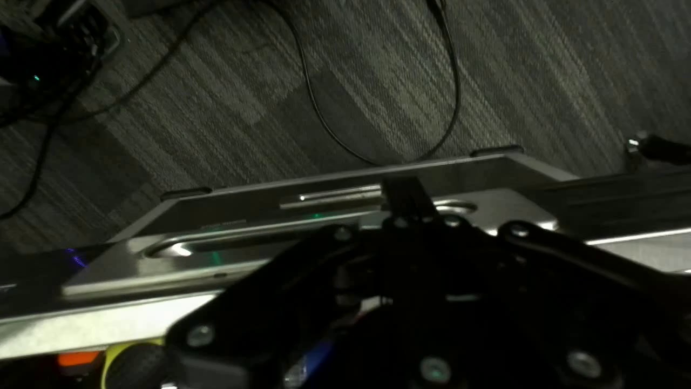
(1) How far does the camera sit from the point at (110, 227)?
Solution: 110.6 cm
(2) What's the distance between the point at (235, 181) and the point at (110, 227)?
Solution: 37.7 cm
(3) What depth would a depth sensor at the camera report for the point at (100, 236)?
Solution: 111.3 cm
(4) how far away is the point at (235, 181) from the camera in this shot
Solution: 107.7 cm
